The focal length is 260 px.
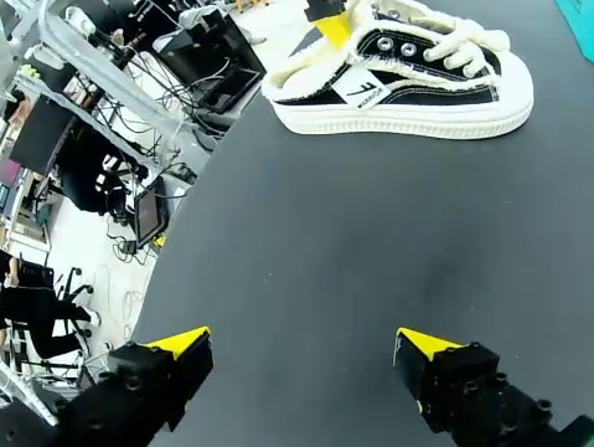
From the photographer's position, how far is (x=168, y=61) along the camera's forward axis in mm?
1087

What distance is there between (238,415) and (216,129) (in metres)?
1.162

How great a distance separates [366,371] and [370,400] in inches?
0.93

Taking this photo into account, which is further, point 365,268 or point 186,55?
point 186,55

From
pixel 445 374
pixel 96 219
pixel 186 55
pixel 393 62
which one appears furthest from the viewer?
pixel 96 219

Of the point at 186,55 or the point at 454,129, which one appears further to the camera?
the point at 186,55

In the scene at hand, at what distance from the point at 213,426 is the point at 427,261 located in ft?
0.786

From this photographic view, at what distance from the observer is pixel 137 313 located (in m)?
1.276

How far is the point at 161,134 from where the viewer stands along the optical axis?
3.041 feet

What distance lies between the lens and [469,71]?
14.1cm

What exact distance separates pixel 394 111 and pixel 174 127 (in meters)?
0.983

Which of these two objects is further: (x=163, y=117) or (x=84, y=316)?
(x=84, y=316)

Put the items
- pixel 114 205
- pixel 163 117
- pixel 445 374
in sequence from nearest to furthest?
pixel 445 374, pixel 163 117, pixel 114 205

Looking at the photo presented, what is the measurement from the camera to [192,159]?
1090mm

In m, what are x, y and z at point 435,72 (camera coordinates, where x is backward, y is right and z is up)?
(-0.152, 0.103, 0.114)

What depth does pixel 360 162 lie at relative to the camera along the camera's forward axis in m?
0.218

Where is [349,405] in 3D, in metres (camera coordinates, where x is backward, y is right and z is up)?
(-0.156, 0.038, -0.134)

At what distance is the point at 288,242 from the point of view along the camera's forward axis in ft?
0.712

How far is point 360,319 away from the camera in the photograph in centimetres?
17.7

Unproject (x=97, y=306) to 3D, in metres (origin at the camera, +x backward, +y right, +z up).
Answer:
(-1.462, -1.504, -0.602)

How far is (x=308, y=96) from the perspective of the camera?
20.1 cm

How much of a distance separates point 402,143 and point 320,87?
3.37 inches

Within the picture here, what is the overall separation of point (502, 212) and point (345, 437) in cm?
21.4
